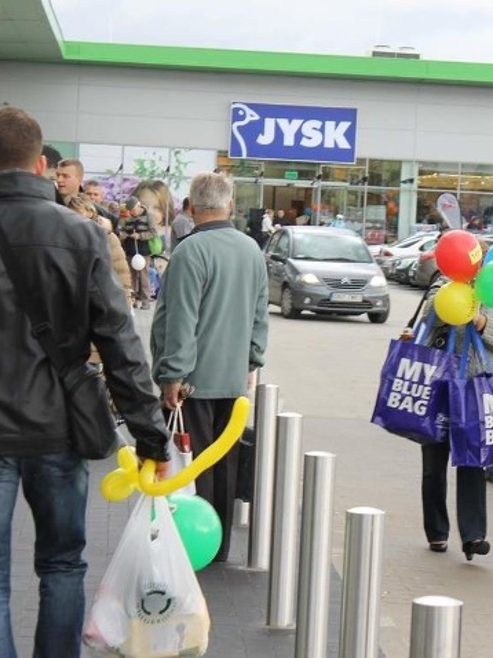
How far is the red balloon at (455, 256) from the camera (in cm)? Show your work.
Opposite edges: (459, 229), (459, 282)
Actual size ≈ 27.8 cm
Size in the image = 282 - 229 = 53 px
Focal length ≈ 1510 px
Depth = focal length * actual size / size in the image = 1510 * 27.8 / 53 = 792.0 cm
